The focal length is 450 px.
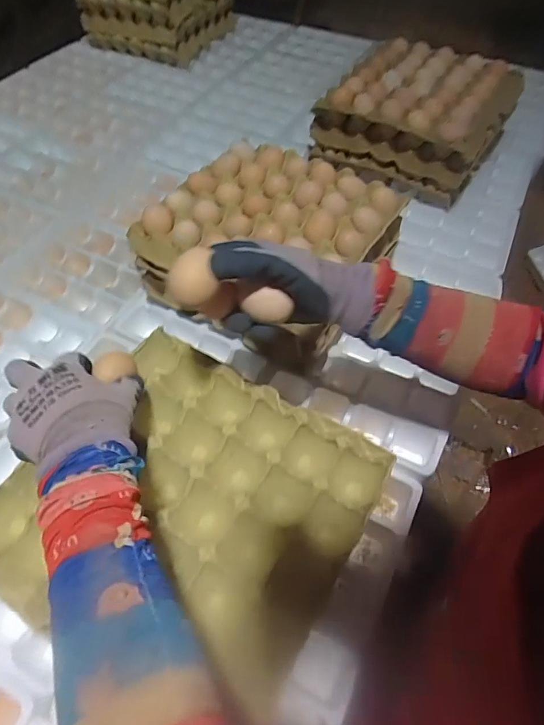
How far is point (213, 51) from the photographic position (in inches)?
45.85

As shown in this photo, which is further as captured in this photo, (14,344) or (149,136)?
(149,136)

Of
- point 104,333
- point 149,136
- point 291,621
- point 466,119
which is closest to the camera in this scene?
point 291,621

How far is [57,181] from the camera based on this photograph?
2.748ft

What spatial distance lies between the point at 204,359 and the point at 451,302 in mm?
258

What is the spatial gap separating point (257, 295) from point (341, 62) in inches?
45.63

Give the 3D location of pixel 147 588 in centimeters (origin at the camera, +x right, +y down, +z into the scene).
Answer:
(-6.8, 12.3, 24.5)

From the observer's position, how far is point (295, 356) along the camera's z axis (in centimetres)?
60.1

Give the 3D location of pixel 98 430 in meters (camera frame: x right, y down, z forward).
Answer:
(-0.118, 0.046, 0.306)

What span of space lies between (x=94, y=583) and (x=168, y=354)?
288mm

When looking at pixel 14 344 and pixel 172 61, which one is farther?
pixel 172 61

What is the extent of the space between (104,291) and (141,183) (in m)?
0.311

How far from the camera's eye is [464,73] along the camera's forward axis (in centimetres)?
84.5

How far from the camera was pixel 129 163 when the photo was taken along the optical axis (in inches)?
36.24

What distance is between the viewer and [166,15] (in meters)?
1.000

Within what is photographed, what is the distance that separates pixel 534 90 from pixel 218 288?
1.098 metres

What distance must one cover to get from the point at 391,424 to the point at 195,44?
108.9 centimetres

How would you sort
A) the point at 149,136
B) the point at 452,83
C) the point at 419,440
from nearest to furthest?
1. the point at 419,440
2. the point at 452,83
3. the point at 149,136

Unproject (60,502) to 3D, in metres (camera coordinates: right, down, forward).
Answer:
(-0.126, 0.084, 0.269)

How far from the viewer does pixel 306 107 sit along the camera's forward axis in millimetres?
1036

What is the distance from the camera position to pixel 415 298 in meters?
0.391

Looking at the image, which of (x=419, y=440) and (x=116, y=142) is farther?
(x=116, y=142)

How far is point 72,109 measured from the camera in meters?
1.009
